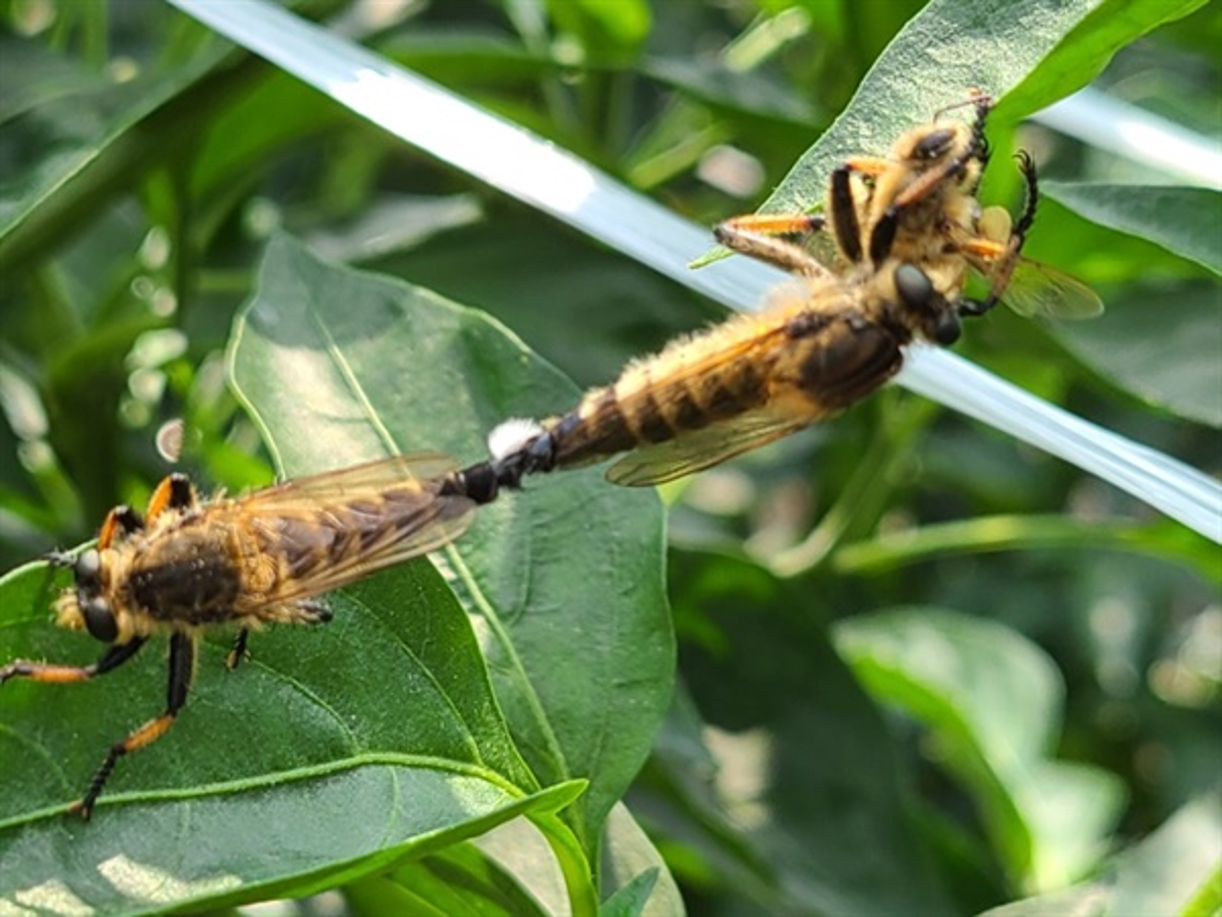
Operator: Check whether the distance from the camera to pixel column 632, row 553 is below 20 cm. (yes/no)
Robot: yes
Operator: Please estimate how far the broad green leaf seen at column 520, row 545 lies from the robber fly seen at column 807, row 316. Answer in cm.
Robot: 2.2 cm
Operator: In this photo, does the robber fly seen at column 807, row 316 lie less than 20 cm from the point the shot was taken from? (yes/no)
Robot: yes
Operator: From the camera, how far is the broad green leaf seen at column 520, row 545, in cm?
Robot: 12.3 cm
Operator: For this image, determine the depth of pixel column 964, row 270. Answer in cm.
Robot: 13.8 cm
